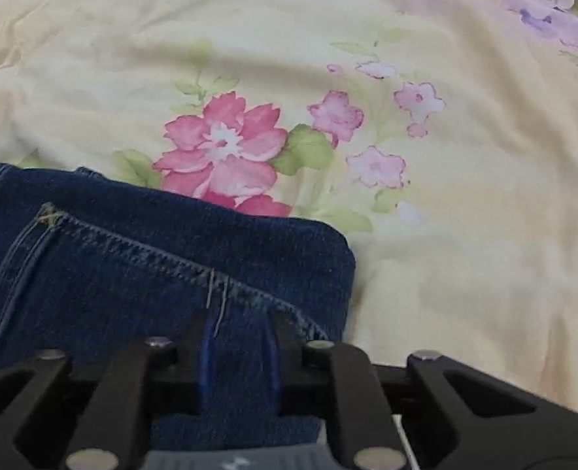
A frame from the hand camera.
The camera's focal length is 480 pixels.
depth reading for the surface at (72,142):
27 centimetres
farther object (the surface at (150,184) | the surface at (41,380)):
the surface at (150,184)
the surface at (150,184) → the surface at (456,213) length:
17 centimetres
more distant of the surface at (456,213) / the surface at (351,401):
the surface at (456,213)
the surface at (480,384) or the surface at (314,202) farther away:
the surface at (314,202)
3D dist the surface at (480,384) to the surface at (72,142):
26 centimetres
Euclidean the surface at (351,401)–the surface at (314,202):
18 centimetres
